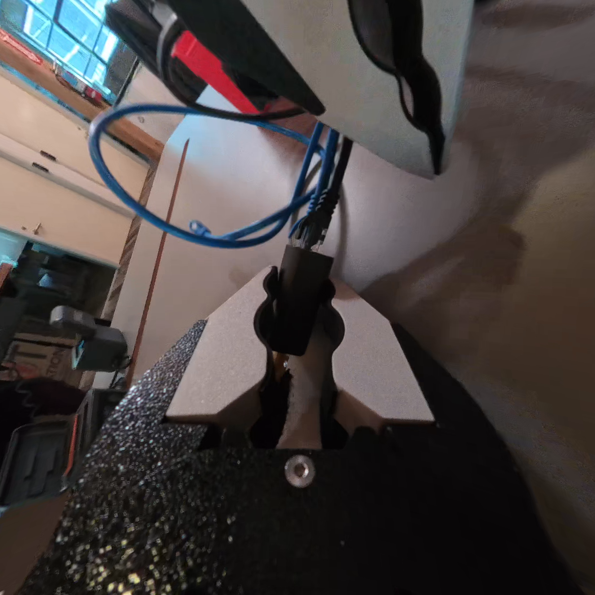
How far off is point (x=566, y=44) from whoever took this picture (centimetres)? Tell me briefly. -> In this image, the depth of point (x=566, y=44) is roughly 11.6 centimetres.
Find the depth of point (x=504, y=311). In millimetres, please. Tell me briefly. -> Point (x=504, y=311) appears at a camera distance of 100 millimetres.
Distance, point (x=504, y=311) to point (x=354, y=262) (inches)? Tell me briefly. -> The straight-line distance between point (x=504, y=311) and point (x=354, y=262) is 3.0 inches.
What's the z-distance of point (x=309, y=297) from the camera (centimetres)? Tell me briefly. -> The range from the camera to point (x=309, y=297) is 11.7 centimetres.
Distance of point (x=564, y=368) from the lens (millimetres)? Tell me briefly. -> From where the picture was taken, point (x=564, y=368) is about 85 millimetres away.
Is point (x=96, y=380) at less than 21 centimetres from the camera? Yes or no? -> No.
